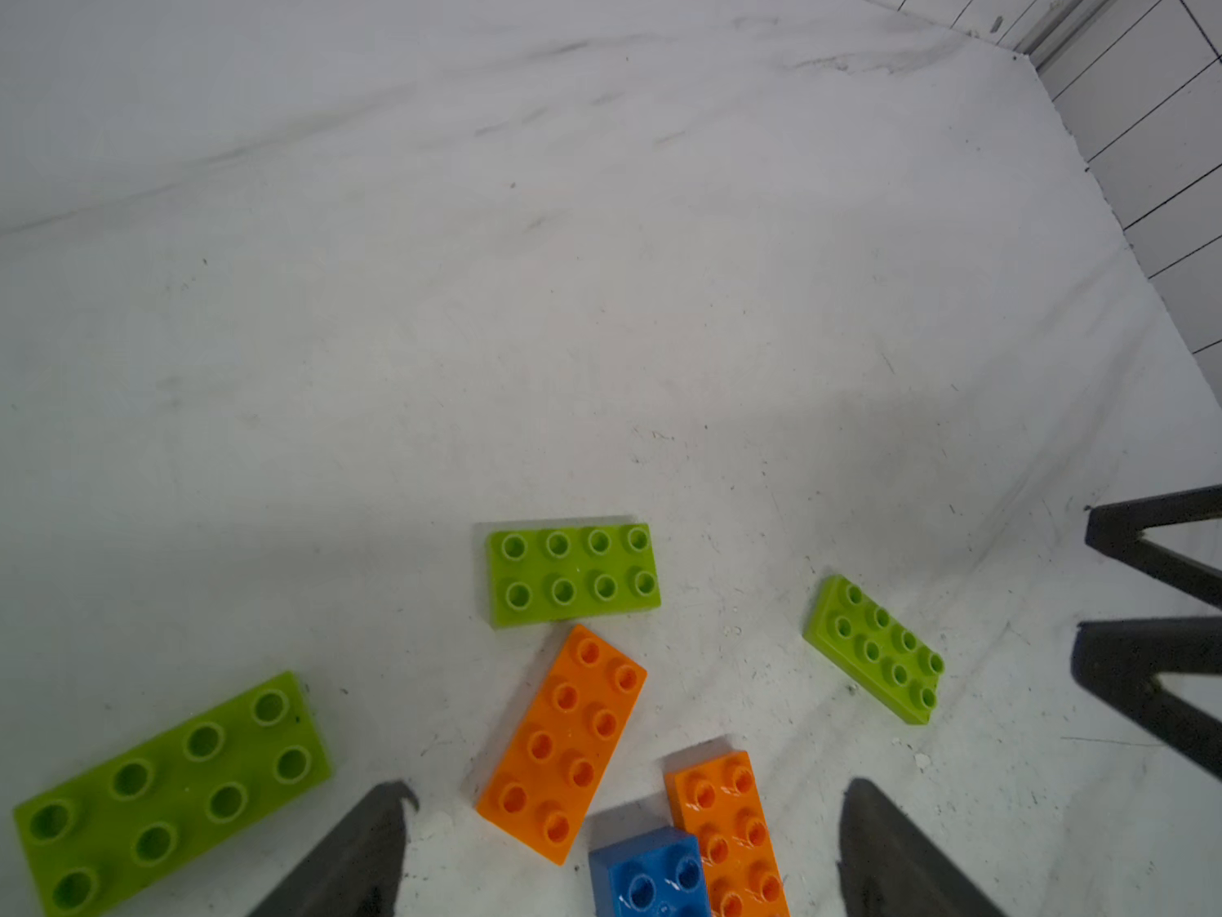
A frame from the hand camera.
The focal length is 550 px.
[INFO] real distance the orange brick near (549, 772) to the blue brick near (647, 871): 4.0 cm
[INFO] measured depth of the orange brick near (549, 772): 17.6 cm
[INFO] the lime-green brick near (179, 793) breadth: 3.1 cm
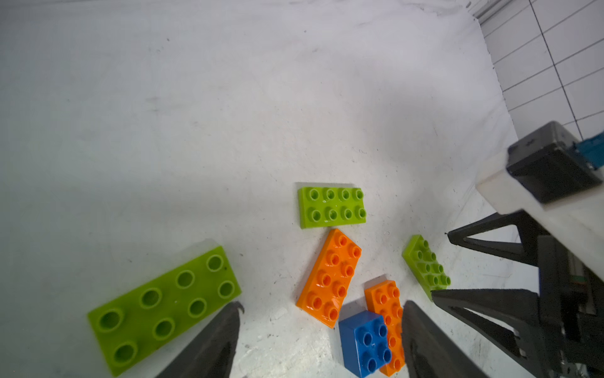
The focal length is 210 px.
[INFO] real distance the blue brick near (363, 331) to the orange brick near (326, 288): 3.9 cm
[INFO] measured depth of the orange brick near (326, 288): 15.8 cm
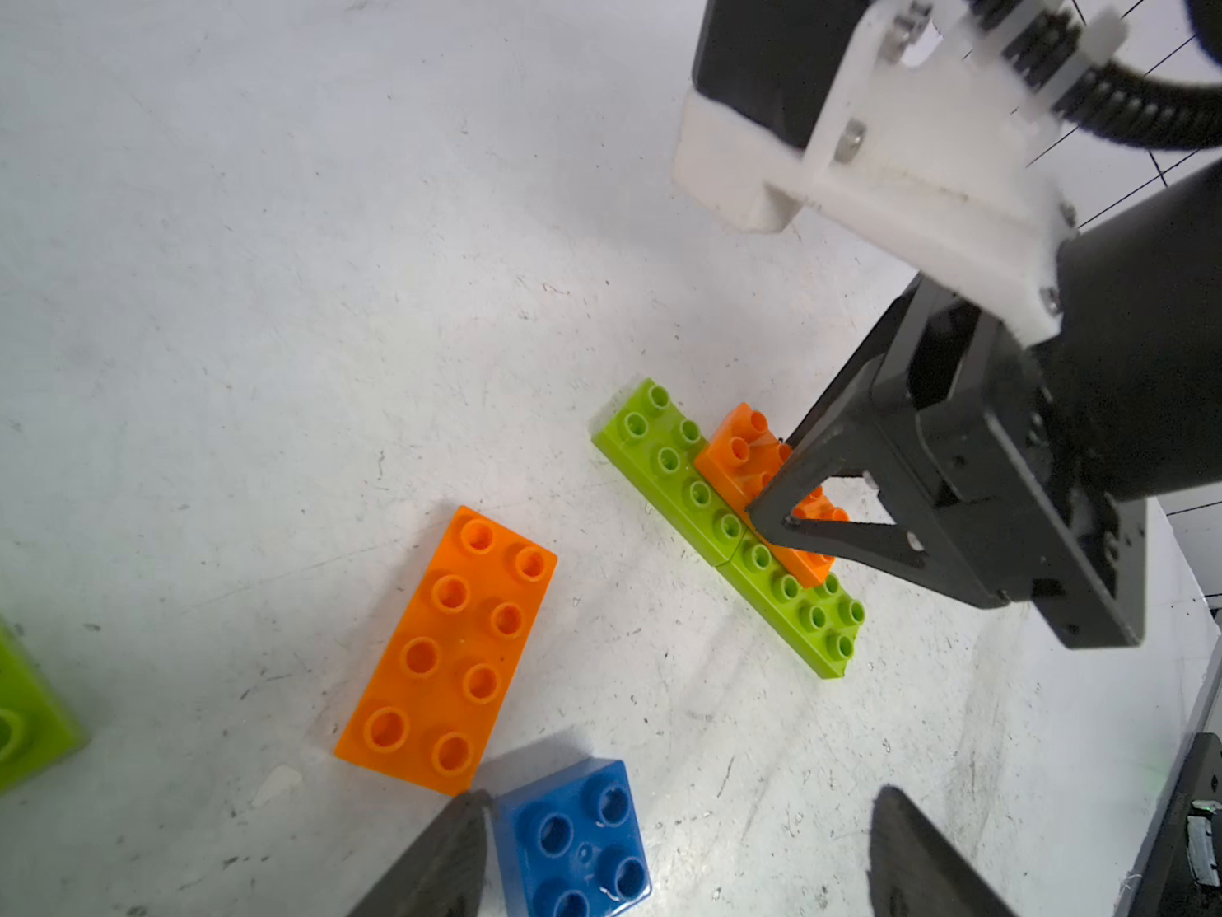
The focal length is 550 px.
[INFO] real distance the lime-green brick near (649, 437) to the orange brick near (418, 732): 11.0 cm
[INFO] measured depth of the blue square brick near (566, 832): 13.0 cm
